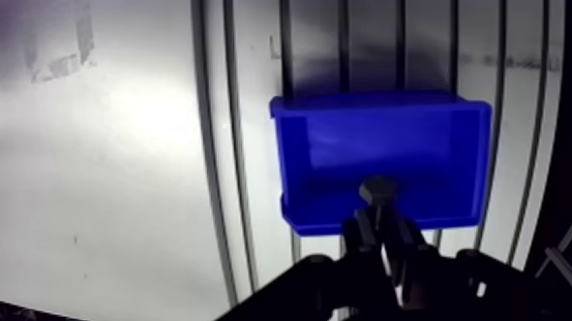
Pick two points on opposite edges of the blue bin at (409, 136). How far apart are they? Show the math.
Actual size: about 17.0 cm
Opposite edges: (280, 167), (488, 155)
Apparent size = sqrt((488 - 280)^2 + (167 - 155)^2) = 208 px
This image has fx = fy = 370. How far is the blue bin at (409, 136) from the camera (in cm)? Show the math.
Depth = focal length * actual size / apparent size = 370 * 17.0 / 208 = 30.2 cm
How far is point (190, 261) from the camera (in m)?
0.38
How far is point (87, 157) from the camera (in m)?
0.34
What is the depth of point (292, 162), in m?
0.32
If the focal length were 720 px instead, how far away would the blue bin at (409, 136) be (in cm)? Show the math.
Depth = focal length * actual size / apparent size = 720 * 17.0 / 208 = 58.8 cm
